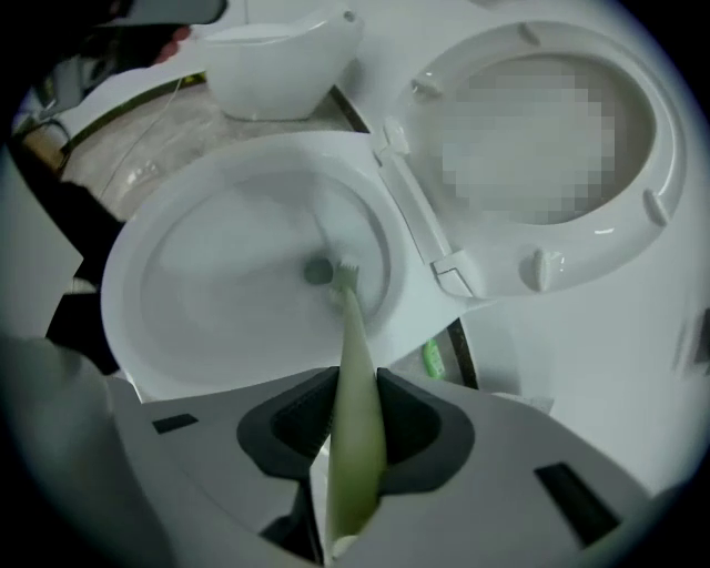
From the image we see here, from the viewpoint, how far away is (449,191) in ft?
0.606

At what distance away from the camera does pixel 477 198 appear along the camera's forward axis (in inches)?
6.32

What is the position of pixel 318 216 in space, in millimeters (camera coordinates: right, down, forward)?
(-88, -151, 347)

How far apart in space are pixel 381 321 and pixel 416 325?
5.3 cm

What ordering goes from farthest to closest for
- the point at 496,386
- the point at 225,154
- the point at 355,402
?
the point at 496,386 > the point at 225,154 > the point at 355,402

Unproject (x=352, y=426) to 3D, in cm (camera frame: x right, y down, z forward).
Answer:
(-0.3, 7.2, 7.0)

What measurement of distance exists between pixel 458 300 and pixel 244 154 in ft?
1.324

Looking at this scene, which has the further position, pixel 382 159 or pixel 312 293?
pixel 312 293

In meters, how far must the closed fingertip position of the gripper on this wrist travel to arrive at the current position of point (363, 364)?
0.010

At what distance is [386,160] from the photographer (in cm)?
22.7

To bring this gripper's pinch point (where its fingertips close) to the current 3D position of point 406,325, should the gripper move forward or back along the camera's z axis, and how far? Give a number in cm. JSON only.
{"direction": "forward", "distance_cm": 11.0}

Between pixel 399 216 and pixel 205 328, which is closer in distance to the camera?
pixel 399 216

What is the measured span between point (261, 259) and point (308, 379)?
0.349 meters

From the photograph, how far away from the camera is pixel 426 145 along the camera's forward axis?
18.4 cm

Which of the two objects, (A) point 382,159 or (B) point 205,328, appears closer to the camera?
(A) point 382,159

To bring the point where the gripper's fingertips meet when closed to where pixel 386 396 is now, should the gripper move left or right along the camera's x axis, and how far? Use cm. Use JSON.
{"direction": "right", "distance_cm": 2.3}

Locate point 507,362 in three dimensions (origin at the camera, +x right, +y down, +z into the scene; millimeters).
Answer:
(614, 318, 518)

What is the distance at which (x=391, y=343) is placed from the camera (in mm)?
203

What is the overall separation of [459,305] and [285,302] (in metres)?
0.361

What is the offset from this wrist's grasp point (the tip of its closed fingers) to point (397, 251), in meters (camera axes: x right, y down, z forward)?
(0.068, -0.106, 0.147)

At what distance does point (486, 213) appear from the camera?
0.160 m

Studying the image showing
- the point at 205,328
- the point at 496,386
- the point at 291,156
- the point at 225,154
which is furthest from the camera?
the point at 496,386

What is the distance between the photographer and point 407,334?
0.214 m

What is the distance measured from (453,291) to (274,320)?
354 mm

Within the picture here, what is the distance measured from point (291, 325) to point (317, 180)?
0.979 feet

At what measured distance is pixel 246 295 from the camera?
0.341 meters

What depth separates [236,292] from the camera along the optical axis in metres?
0.332
